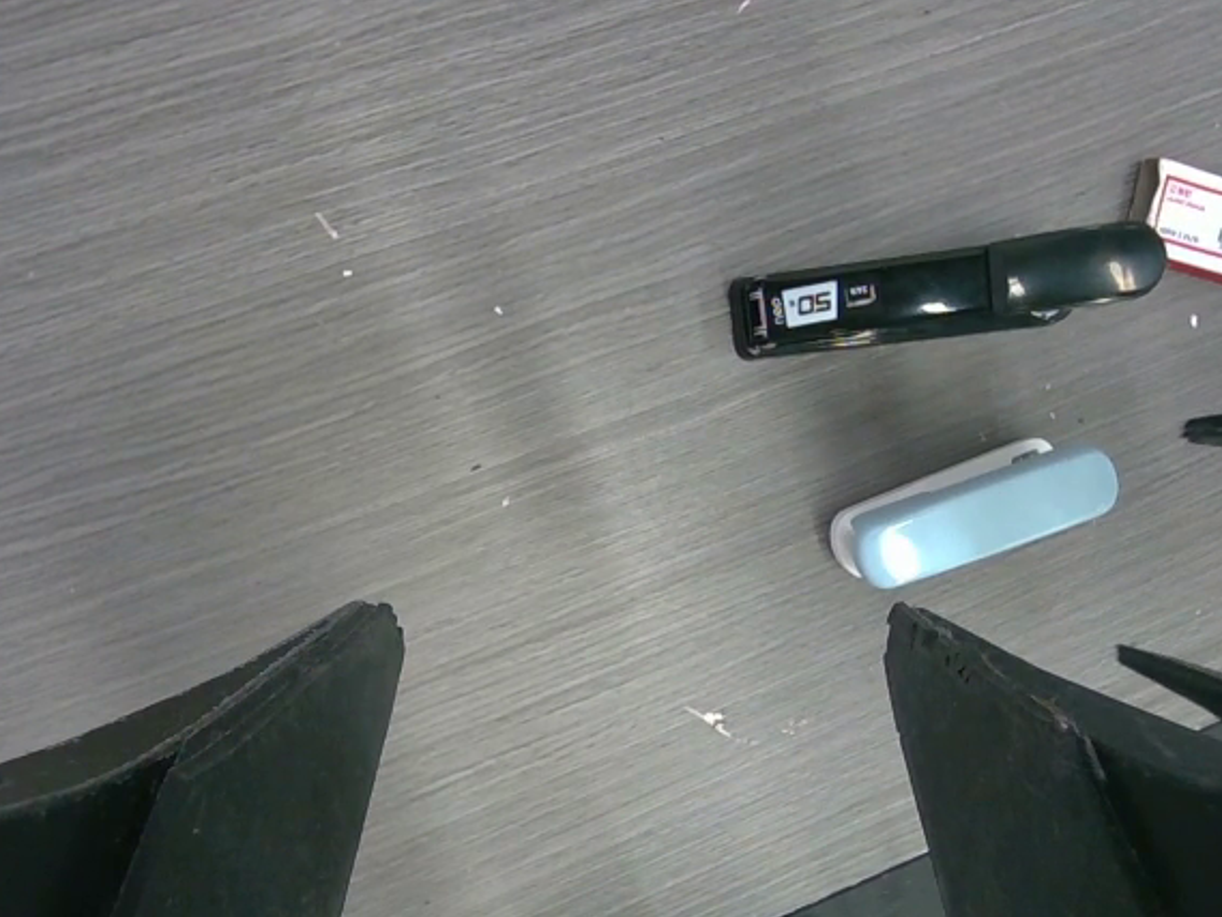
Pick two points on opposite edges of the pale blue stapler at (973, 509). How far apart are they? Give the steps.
Real size ≈ 10.8 cm
Edges: (838, 559), (1108, 461)
Size in the image = √((1108 − 838)² + (559 − 461)²) = 287 px
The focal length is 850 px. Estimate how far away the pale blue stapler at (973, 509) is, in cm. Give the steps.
Distance from the camera = focal length × real size ÷ size in the image = 850 × 10.8 ÷ 287 = 32.0 cm
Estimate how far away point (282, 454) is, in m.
0.310
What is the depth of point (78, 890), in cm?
6.6
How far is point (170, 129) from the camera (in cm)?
28.9
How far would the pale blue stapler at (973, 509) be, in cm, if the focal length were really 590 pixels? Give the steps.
Distance from the camera = focal length × real size ÷ size in the image = 590 × 10.8 ÷ 287 = 22.2 cm
